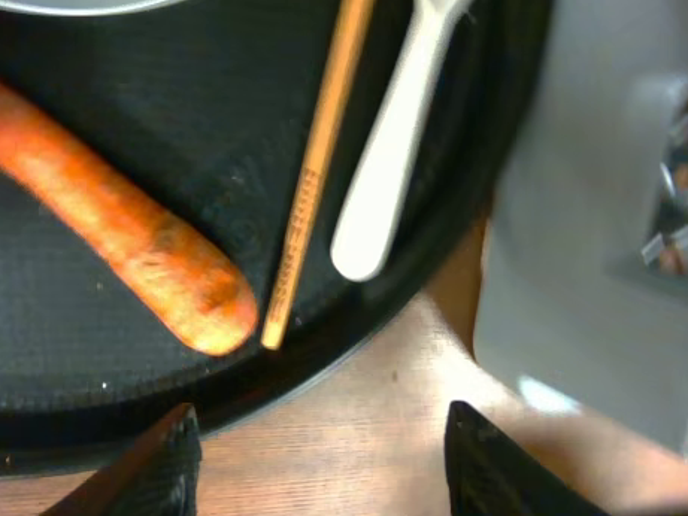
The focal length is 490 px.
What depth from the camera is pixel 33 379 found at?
180 millimetres

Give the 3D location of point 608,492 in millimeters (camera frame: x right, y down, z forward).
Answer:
(156, 139, 290)

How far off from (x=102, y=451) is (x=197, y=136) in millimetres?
124

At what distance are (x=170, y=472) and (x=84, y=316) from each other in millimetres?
125

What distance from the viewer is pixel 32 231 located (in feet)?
0.55

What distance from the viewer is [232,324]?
165 millimetres

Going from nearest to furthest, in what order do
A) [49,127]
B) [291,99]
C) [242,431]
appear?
[49,127], [291,99], [242,431]

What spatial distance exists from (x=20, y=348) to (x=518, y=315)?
195mm

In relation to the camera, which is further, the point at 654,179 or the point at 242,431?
the point at 242,431

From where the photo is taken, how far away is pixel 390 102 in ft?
0.60

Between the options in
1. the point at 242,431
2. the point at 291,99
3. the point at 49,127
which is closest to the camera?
the point at 49,127

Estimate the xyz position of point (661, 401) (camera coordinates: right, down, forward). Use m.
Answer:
(0.093, 0.042, 0.144)

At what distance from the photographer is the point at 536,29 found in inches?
7.23

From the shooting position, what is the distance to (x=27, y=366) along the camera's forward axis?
0.582 feet

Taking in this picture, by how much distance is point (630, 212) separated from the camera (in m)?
0.16

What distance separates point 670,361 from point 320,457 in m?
0.15

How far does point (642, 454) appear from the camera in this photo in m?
0.29

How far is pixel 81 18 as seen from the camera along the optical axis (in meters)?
0.15

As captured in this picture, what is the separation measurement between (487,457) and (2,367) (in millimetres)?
181

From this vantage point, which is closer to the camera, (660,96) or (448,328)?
(660,96)

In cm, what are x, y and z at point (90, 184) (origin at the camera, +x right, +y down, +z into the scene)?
(-8.0, -2.3, 14.9)

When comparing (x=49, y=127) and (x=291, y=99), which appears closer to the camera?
(x=49, y=127)

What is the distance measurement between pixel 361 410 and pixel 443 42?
0.534 ft
